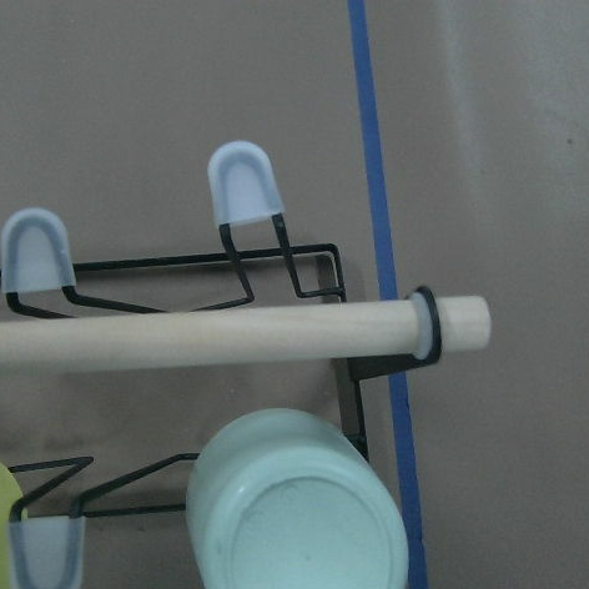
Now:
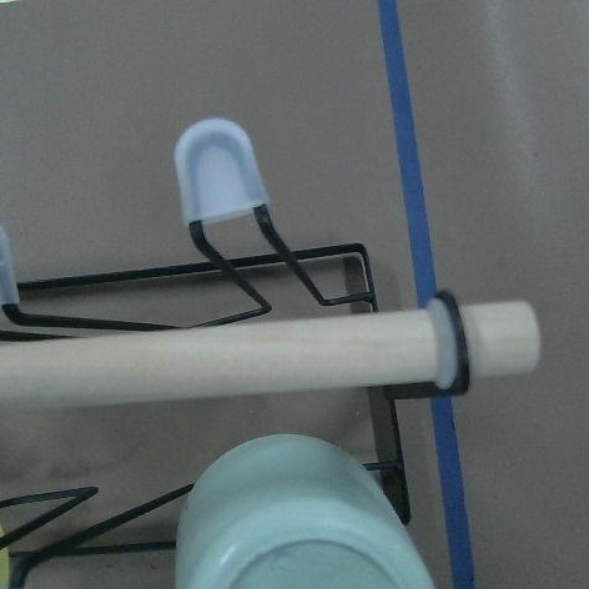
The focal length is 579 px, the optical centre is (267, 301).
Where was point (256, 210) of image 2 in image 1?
[274, 217]
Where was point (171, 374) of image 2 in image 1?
[219, 344]
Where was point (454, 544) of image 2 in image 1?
[406, 506]
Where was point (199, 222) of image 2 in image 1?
[227, 225]
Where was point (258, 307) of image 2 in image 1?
[244, 297]
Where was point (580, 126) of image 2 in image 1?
[522, 150]
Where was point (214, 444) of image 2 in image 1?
[198, 419]
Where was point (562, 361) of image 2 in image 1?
[500, 351]
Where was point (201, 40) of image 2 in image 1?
[192, 51]
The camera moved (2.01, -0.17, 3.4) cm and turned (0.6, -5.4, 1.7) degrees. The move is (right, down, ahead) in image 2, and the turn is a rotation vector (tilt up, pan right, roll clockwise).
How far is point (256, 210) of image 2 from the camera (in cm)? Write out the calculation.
In image 1: (274, 217)
Lens distortion: small
With the camera's turn undone = (274, 217) rotated by (-0.6, 5.4, -1.7) degrees = (326, 222)
Parallax in x = 326 - 256 = 70 px
Pixels from centre = 326 - 267 = 59 px
Depth = (focal length × move right - pixels from centre × move ahead) / parallax = (579 × 2.01 - 59 × 3.4) / 70 = (1163.79 - 200.6) / 70 = 963.19 / 70 = 13.8 cm
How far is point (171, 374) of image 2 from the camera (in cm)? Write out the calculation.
In image 1: (219, 344)
Lens distortion: small
With the camera's turn undone = (219, 344) rotated by (-0.6, 5.4, -1.7) degrees = (275, 351)
Parallax in x = 275 - 171 = 104 px
Pixels from centre = 275 - 267 = 8 px
Depth = (focal length × move right - pixels from centre × move ahead) / parallax = (579 × 2.01 - 8 × 3.4) / 104 = (1163.79 - 27.2) / 104 = 1136.59 / 104 = 10.9 cm
